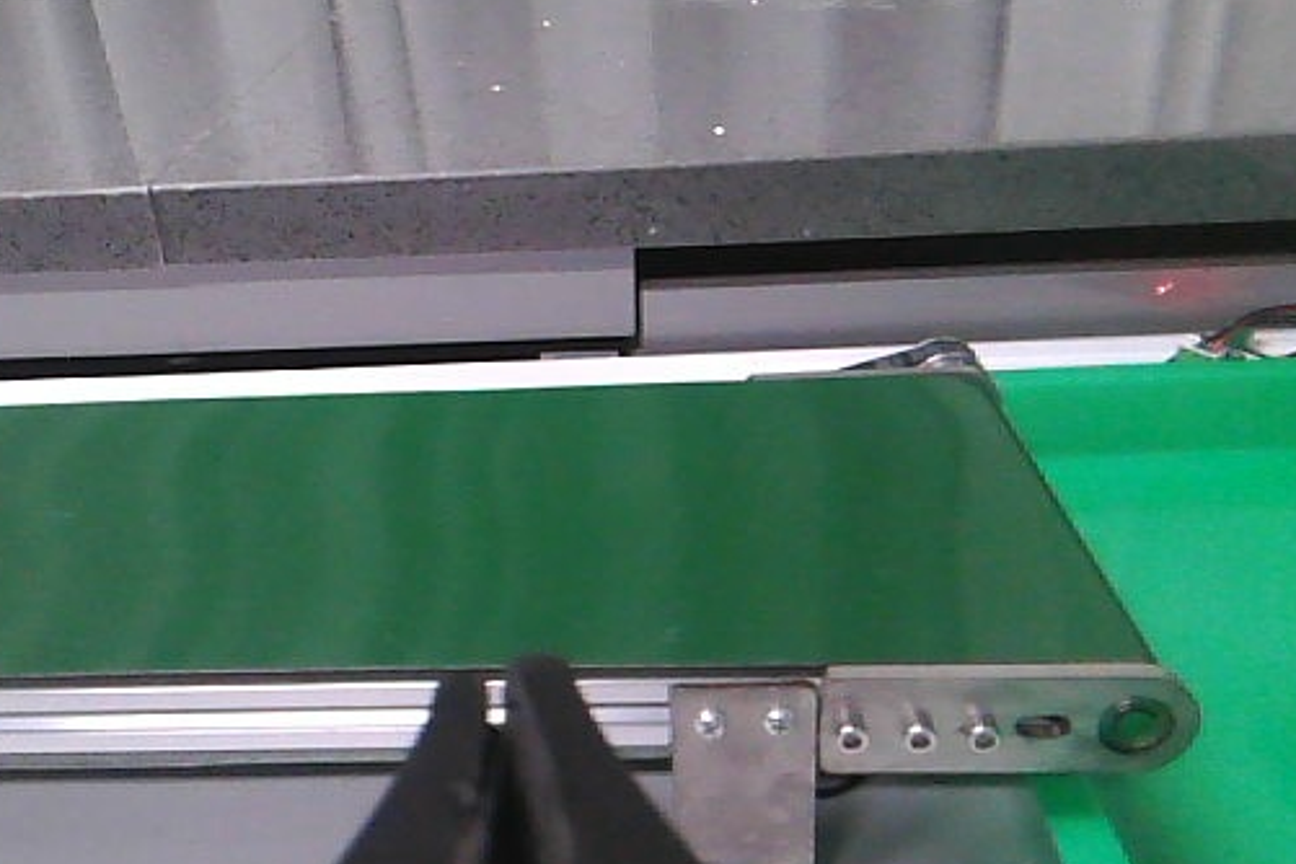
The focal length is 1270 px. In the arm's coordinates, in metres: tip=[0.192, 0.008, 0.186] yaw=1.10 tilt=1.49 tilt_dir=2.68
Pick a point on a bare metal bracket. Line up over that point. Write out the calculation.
Bare metal bracket: pixel (746, 795)
Spot straight below the gripper: below the image
Gap right in the image ≈ 0.049 m
Gap up in the image ≈ 0.147 m
Image right, in the arm's axes = (cos(yaw), sin(yaw)) = (cos(1.10), sin(1.10)) = (0.454, 0.891)
Image up, in the arm's axes = (-sin(yaw), cos(yaw)) = (-0.891, 0.454)
Move = gap right * image right + gap up * image up = 0.049 * (0.454, 0.891) + 0.147 * (-0.891, 0.454) = (-0.109, 0.110) m
Goal = tip + move = (0.192, 0.008) + (-0.109, 0.110) = (0.083, 0.118) m
Length of the move = sqrt((-0.109)^2 + 0.110^2) = 0.155 m
Lined up before moving (within 0.02 m)? 0.155 >= 0.02, so no
